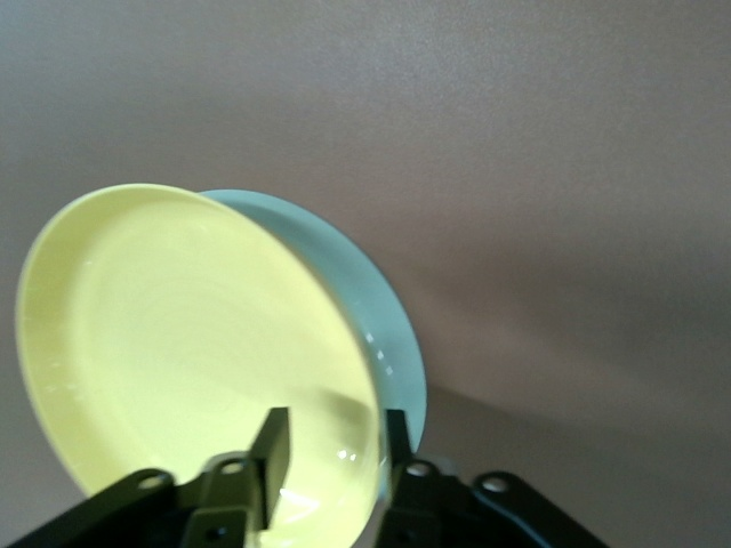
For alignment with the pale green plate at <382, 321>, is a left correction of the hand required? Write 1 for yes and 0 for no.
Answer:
0
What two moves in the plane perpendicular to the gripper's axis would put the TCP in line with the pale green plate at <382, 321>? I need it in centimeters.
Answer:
right: 1.7 cm, up: 3.9 cm
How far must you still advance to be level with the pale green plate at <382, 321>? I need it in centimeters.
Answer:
2.2 cm
